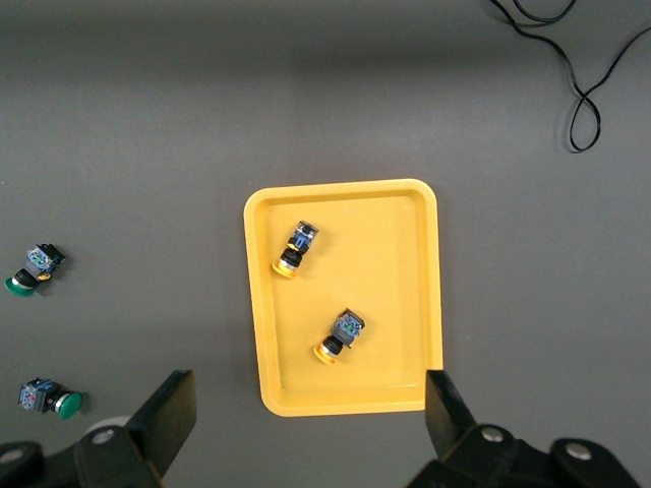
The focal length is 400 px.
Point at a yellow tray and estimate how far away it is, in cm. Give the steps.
Pixel: (369, 263)
Edges: (338, 184), (352, 413)
Span in pixels = sqrt((352 - 338)^2 + (413 - 184)^2) = 229 px
Real span: about 33.5 cm
Depth = focal length * real span / span in pixels = 400 * 33.5 / 229 = 58.5 cm
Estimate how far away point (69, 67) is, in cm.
56.5
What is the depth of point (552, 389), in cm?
59.2
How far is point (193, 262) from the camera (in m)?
0.59
